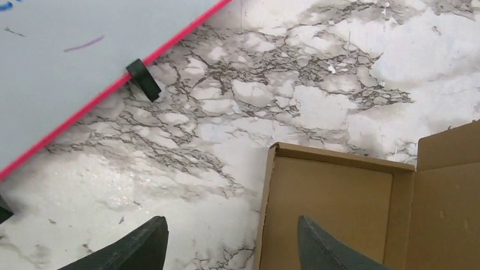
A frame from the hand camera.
Operator: How far laterally do the gripper fingers have to travel to be aligned with the whiteboard at pixel (24,53)?
Robot: left 13.7 cm
Operator: What depth would a depth sensor at the camera report for the whiteboard at pixel (24,53)?
Robot: ~21.4 cm
Operator: Figure out the distance from the fingertips to the box at pixel (459,220).
Robot: ~18.2 cm
Operator: Is the black clip at pixel (142,78) on the gripper's right or left side?
Robot: left
Operator: Approach-axis distance from fingertips to the black clip at pixel (142,78), please.
Robot: ~14.8 cm
